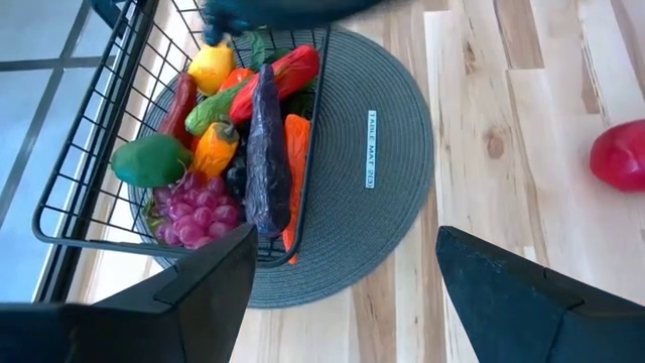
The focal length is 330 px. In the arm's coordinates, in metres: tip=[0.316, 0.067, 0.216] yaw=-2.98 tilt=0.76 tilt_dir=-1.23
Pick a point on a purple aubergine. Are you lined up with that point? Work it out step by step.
Purple aubergine: pixel (264, 151)
Going straight down, the gripper lands at: (374, 294)
Offset right in the picture ≈ -0.088 m
Offset up in the picture ≈ 0.115 m
Picture right, in the arm's axes = (cos(yaw), sin(yaw)) = (cos(-2.98), sin(-2.98)) = (-0.987, -0.161)
Picture up, in the arm's axes = (-sin(yaw), cos(yaw)) = (0.161, -0.987)
Move = offset right × picture right + offset up × picture up = -0.088 × (-0.987, -0.161) + 0.115 × (0.161, -0.987) = (0.105, -0.099) m
New position = tip + move = (0.316, 0.067) + (0.105, -0.099) = (0.421, -0.032) m
Length of the move = √(0.105² + (-0.099)²) = 0.144 m
Lined up (within 0.02 m)? 0.144 ≥ 0.02, so no
